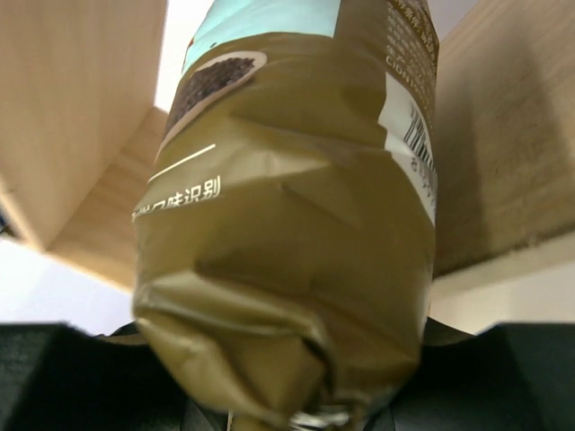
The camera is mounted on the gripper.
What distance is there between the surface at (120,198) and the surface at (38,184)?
Approx. 10.9 centimeters.
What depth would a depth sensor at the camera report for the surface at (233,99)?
Approx. 8.3 centimeters.
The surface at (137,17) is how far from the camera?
Approx. 25.8 centimeters.
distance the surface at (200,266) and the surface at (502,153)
Approx. 12.9 centimeters.
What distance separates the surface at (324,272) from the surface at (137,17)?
Approx. 27.9 centimeters.
